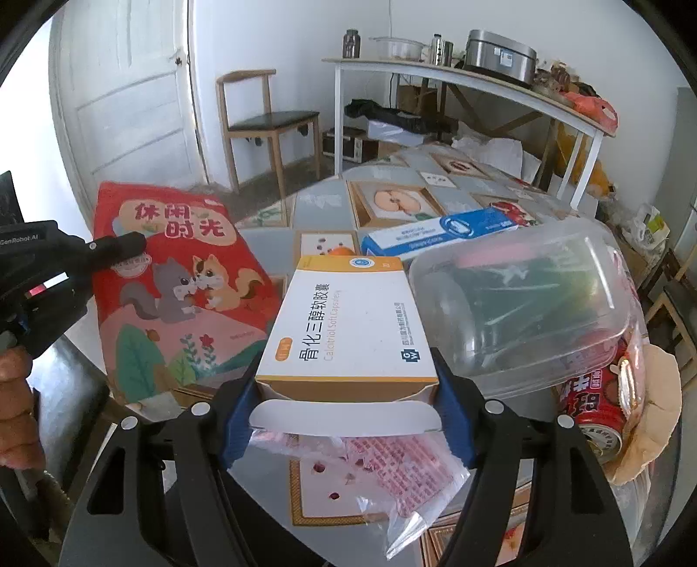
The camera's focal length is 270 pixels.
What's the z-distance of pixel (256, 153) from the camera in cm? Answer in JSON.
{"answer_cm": 145.2}

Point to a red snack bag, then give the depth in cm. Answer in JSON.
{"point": [174, 288], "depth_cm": 15.1}

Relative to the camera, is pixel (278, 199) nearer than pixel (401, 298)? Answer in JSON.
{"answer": false}

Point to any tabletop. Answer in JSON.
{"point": [331, 497]}

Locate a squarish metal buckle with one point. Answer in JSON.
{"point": null}

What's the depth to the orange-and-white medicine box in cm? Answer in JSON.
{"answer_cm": 11.6}

